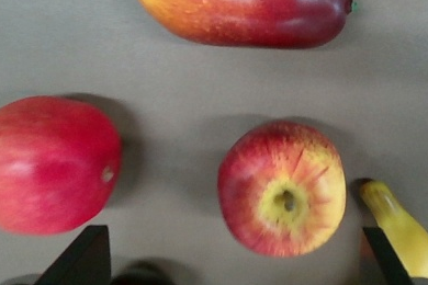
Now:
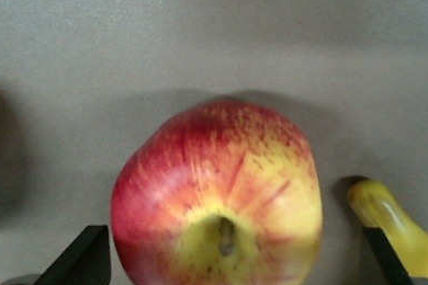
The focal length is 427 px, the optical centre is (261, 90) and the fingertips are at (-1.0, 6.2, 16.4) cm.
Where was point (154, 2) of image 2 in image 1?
[237, 57]
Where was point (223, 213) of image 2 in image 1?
[288, 186]
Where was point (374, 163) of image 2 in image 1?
[378, 169]
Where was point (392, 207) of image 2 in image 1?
[390, 199]
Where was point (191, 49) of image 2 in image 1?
[259, 88]
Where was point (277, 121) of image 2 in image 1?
[318, 134]
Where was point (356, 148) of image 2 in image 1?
[365, 158]
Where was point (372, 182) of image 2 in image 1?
[376, 182]
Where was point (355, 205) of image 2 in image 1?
[364, 197]
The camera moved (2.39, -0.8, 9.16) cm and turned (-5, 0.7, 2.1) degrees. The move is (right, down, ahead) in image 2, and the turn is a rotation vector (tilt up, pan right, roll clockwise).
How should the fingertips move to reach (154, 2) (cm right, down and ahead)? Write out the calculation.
Same point in image 1: (237, 57)
Lens distortion: small
With the camera's turn undone = (237, 57) rotated by (5, -0.7, -2.1) degrees = (230, 20)
Disparity in x = 230 − 154 = 76 px
Pixels from centre = 230 − 261 = -31 px
Depth = (focal length × move right − pixels from centre × move ahead) / disparity = (427 × 2.39 − (-31) × 9.16) / 76 = (1020.53 − (-283.96)) / 76 = 1304.49 / 76 = 17.2 cm
Right of the camera = (x − centre x) × depth / focal length = (154 − 261) × 17.2 / 427 = -4.3 cm
Down from the camera = (y − centre y) × depth / focal length = (2 − 90) × 17.2 / 427 = -3.5 cm
Offset = (right, down, depth) − fingertips = (-4.3, -3.5, 17.2) − (-1.0, 6.2, 16.4) = (-3.3, -9.7, 0.8) cm
If I closed now, would that point be between the fingertips? no
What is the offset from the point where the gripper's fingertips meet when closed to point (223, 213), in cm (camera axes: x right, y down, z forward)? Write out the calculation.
Same point in image 1: (288, 186)
Lens distortion: small
With the camera's turn undone = (288, 186) rotated by (5, -0.7, -2.1) degrees = (285, 147)
Disparity in y = 147 − 213 = -66 px
Pixels from centre = 147 − 90 = 57 px
Depth = (focal length × move down − pixels from centre × move ahead) / disparity = (427 × (-0.8) − 57 × 9.16) / (-66) = (-341.6 − 522.12) / (-66) = -863.72 / (-66) = 13.1 cm
Right of the camera = (x − centre x) × depth / focal length = (223 − 261) × 13.1 / 427 = -1.2 cm
Down from the camera = (y − centre y) × depth / focal length = (213 − 90) × 13.1 / 427 = 3.8 cm
Offset = (right, down, depth) − fingertips = (-1.2, 3.8, 13.1) − (-1.0, 6.2, 16.4) = (-0.2, -2.4, -3.3) cm
If I closed now, would that point be between the fingertips? no
